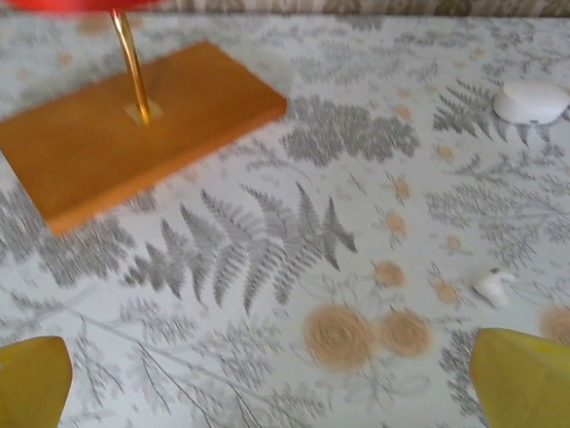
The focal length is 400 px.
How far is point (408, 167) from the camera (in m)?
0.33
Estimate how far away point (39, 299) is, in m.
0.24
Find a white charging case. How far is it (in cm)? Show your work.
Pixel: (522, 102)
Endpoints: (531, 81), (531, 123)
Apparent size = 123 − 81 = 42 px
True size ≈ 3.8 cm
Depth = focal length × true size ÷ apparent size = 400 × 3.8 ÷ 42 = 36.2 cm
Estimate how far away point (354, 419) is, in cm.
21.2
